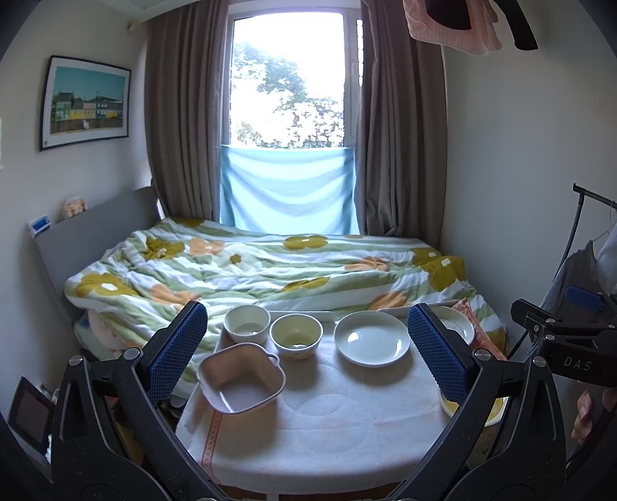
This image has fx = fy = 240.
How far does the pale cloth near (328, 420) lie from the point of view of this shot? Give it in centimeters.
31.8
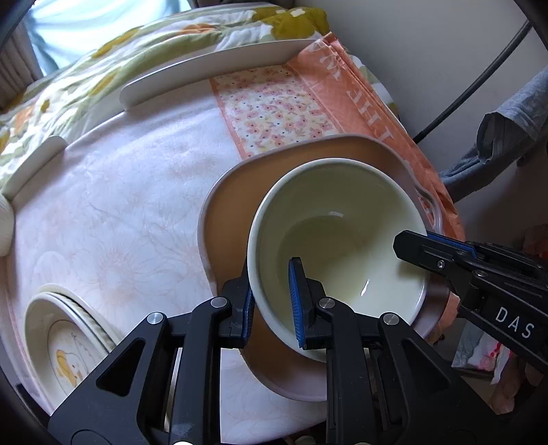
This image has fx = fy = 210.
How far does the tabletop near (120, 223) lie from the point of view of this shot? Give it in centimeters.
15.3
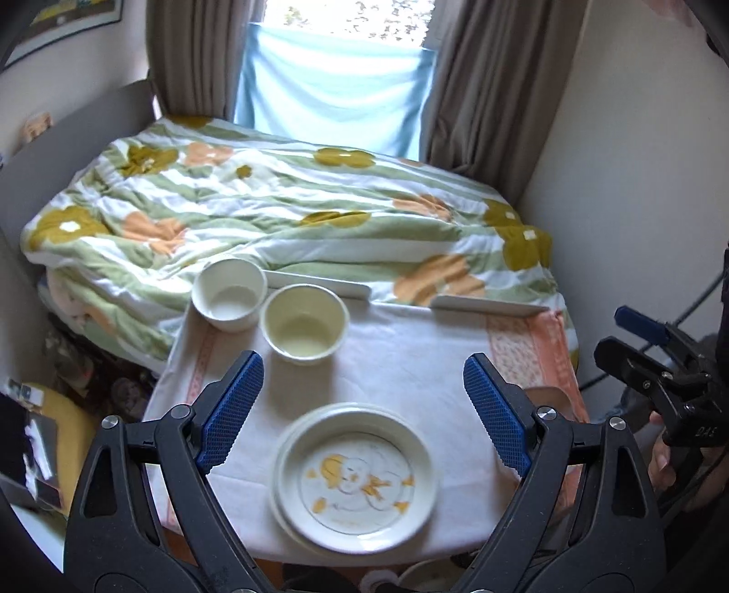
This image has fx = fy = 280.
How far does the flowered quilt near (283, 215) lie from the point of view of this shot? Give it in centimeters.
83.4
